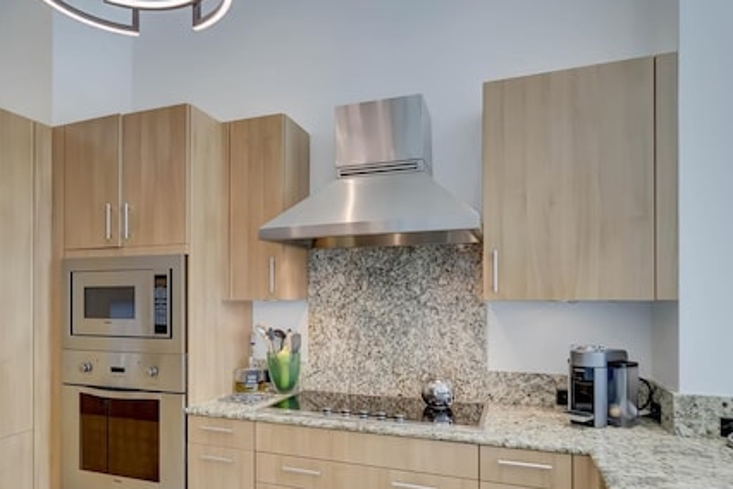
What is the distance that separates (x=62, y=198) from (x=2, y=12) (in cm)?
123

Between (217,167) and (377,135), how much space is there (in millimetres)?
825

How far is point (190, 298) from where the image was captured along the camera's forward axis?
7.63 ft

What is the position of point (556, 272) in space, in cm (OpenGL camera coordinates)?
(74, -12, -218)

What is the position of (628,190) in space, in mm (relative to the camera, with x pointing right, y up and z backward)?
(966, 191, -2132)

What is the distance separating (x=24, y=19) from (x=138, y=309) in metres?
1.82

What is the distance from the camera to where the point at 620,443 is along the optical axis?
1.86m

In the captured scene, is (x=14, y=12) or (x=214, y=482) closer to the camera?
(x=214, y=482)

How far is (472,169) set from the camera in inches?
105

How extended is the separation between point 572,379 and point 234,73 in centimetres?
241

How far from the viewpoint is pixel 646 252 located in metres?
2.09

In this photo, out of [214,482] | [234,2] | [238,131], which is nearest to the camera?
[214,482]

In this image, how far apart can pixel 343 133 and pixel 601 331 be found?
1.45 metres

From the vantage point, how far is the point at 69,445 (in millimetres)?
2425

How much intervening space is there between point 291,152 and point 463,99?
875mm

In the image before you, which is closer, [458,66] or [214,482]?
[214,482]

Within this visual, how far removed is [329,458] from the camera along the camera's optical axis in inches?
80.9

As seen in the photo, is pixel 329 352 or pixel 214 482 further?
pixel 329 352

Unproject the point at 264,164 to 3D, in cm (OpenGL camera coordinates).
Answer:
(-52, 39, -262)

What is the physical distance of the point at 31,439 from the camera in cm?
236

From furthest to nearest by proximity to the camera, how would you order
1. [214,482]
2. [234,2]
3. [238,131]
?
[234,2]
[238,131]
[214,482]

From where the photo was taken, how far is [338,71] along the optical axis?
2.93 metres

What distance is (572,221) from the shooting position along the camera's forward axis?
2176mm
